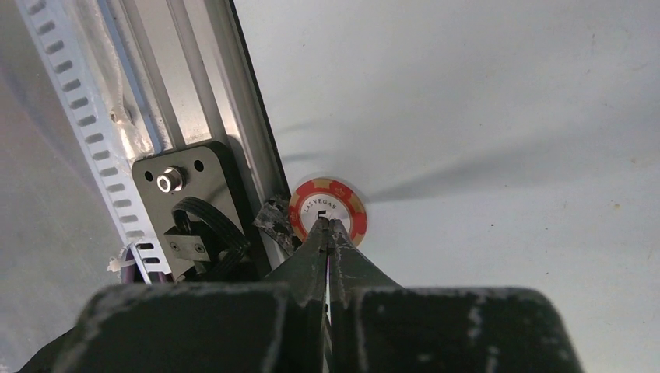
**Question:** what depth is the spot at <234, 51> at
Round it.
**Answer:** 6 in

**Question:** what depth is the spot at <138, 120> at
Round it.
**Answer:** 7 in

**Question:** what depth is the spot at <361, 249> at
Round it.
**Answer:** 6 in

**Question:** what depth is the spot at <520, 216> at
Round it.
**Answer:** 5 in

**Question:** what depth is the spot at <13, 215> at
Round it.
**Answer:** 11 in

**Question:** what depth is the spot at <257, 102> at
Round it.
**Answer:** 6 in

